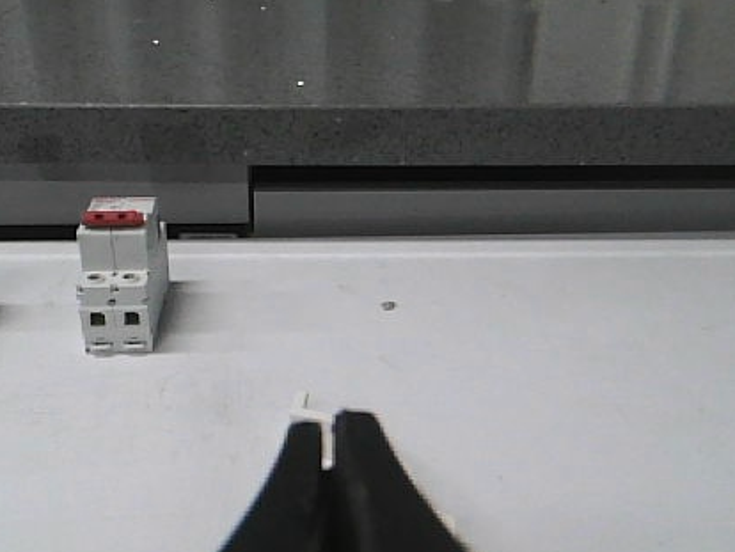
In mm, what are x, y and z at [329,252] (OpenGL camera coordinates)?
(-25, 15, -573)

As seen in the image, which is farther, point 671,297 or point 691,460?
point 671,297

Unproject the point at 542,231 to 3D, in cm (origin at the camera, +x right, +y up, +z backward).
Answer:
(12.1, 3.1, -61.1)

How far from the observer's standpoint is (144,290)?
0.442m

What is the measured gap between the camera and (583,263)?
1.876 ft

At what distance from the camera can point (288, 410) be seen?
0.424 meters

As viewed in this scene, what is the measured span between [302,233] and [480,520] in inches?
10.95

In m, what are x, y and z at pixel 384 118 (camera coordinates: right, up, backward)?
(0.010, 0.097, -0.536)

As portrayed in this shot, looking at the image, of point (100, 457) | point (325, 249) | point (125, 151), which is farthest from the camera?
point (325, 249)

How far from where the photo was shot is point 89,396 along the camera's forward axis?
0.427 meters

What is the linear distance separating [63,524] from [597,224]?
1.332 ft

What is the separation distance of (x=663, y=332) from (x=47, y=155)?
376mm

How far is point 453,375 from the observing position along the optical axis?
45.6 centimetres

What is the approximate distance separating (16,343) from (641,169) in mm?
414

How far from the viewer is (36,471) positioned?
0.380 metres

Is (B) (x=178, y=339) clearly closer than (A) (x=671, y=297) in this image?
Yes

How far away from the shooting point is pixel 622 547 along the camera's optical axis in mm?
356

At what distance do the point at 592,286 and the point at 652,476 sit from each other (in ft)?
0.561

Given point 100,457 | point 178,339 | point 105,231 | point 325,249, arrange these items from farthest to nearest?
1. point 325,249
2. point 178,339
3. point 105,231
4. point 100,457

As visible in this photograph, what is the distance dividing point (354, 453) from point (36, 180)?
19.54 inches

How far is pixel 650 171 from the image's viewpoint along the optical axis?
23.83 inches

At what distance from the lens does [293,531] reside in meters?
0.085
